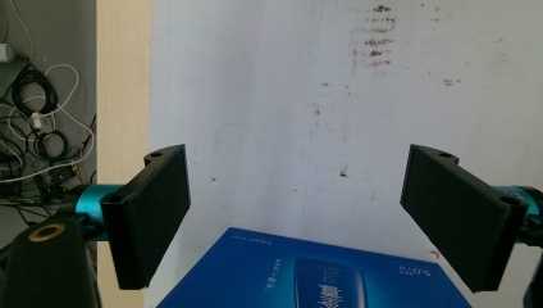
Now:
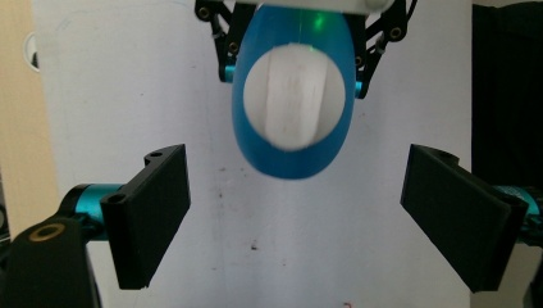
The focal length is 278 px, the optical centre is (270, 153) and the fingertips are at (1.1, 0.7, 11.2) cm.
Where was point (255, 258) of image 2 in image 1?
[342, 186]
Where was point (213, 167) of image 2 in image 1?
[315, 80]
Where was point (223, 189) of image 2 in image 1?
[322, 105]
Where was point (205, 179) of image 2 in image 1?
[304, 92]
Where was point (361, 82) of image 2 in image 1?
out of view
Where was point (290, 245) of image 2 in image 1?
[383, 178]
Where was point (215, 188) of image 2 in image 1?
[314, 103]
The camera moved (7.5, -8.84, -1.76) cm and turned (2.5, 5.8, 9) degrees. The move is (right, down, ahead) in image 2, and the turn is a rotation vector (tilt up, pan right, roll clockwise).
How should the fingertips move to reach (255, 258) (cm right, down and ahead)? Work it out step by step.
Match in image 1: (342, 186)
Lens distortion: small
Corrected for the turn = (342, 186) rotated by (-2.5, -5.8, -9) degrees = (318, 188)
Shift in y = 188 - 258 = -70 px
Pixels from centre = 188 - 153 = 35 px
Depth = (focal length * move down - pixels from centre * move ahead) / shift = (278 * (-8.84) - 35 * (-1.76)) / (-70) = (-2457.52 - (-61.6)) / (-70) = -2395.92 / (-70) = 34.2 cm
Right of the camera = (x - centre x) * depth / focal length = (255 - 270) * 34.2 / 278 = -1.8 cm
Down from the camera = (y - centre y) * depth / focal length = (258 - 153) * 34.2 / 278 = 12.9 cm
From the fingertips = (right, down, depth) - fingertips = (-1.8, 12.9, 34.2) - (1.1, 0.7, 11.2) = (-2.9, 12.2, 23.0) cm
Would closing now pinch that exact spot? no
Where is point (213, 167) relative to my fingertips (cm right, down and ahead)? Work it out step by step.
Match in image 1: (315, 80)
Lens distortion: small
Corrected for the turn = (315, 80) rotated by (-2.5, -5.8, -9) degrees = (276, 90)
Shift in y = 90 - 167 = -77 px
Pixels from centre = 90 - 153 = -63 px
Depth = (focal length * move down - pixels from centre * move ahead) / shift = (278 * (-8.84) - (-63) * (-1.76)) / (-77) = (-2457.52 - 110.88) / (-77) = -2568.4 / (-77) = 33.4 cm
Right of the camera = (x - centre x) * depth / focal length = (213 - 270) * 33.4 / 278 = -6.8 cm
Down from the camera = (y - centre y) * depth / focal length = (167 - 153) * 33.4 / 278 = 1.7 cm
From the fingertips = (right, down, depth) - fingertips = (-6.8, 1.7, 33.4) - (1.1, 0.7, 11.2) = (-7.9, 1.0, 22.2) cm
Would closing now pinch that exact spot? no
